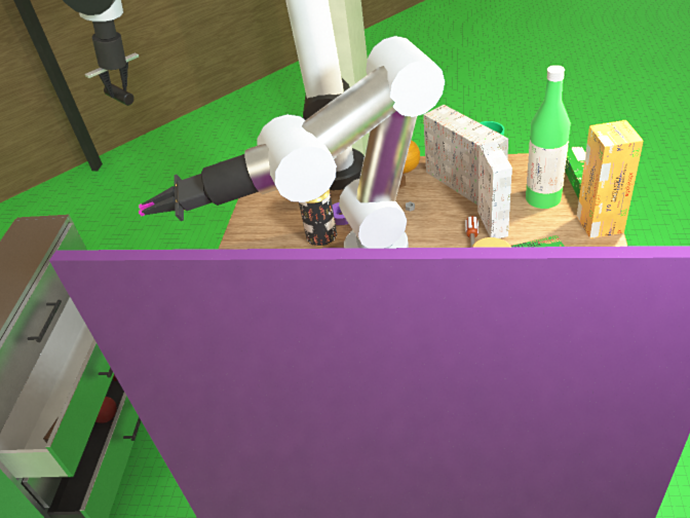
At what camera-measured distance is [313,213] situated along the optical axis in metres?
1.32

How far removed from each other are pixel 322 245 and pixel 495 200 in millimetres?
365

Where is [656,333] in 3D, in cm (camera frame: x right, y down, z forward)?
(39.8, 9.5, 82.1)

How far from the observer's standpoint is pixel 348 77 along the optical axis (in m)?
2.56

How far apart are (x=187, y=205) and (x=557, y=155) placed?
72.4 cm

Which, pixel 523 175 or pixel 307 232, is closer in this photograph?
pixel 307 232

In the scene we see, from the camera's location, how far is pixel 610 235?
1.30 metres

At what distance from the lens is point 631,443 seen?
3.242ft

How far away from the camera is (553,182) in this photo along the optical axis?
1.34 metres

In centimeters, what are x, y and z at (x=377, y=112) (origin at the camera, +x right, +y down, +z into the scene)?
(5.3, -23.7, 106.8)

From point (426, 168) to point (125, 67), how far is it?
0.69 metres

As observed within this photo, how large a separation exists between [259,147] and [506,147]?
1.823 feet

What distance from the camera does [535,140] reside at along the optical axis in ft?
4.25

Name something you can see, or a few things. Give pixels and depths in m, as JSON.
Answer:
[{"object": "box", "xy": [608, 178], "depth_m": 1.205}, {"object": "can", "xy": [318, 220], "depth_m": 1.336}, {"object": "screwdriver", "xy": [471, 228], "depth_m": 1.332}]

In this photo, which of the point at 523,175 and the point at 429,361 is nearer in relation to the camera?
the point at 429,361

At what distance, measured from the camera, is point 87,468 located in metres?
1.97

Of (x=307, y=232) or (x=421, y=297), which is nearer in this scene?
(x=421, y=297)

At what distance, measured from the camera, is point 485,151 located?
127.3cm
